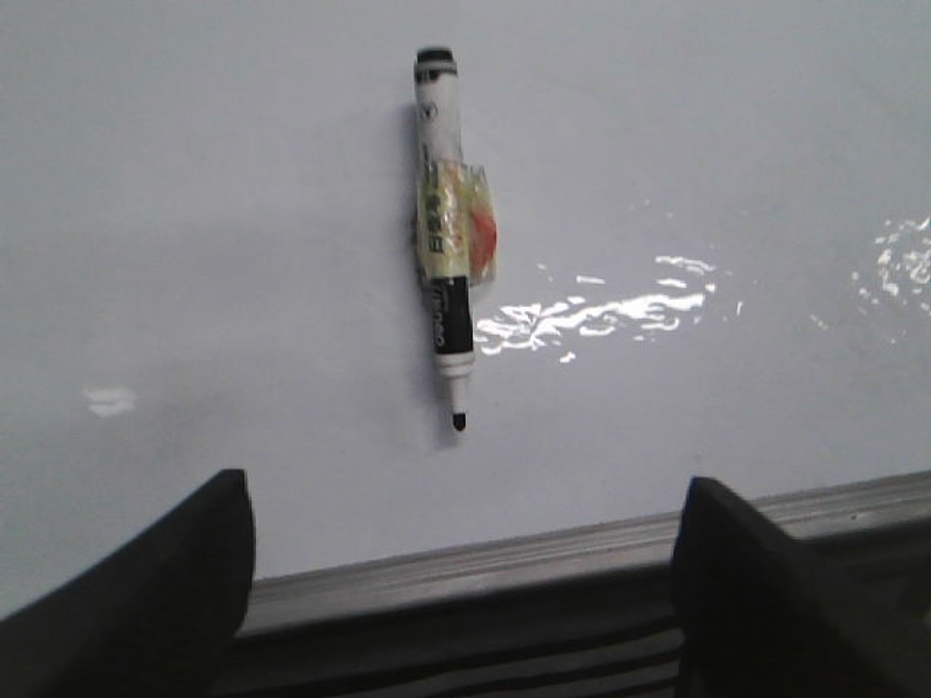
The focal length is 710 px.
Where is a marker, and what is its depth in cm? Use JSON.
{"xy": [444, 255], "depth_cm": 24.8}
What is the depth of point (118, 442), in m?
0.269
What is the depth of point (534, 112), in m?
0.273
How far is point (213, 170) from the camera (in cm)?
26.7
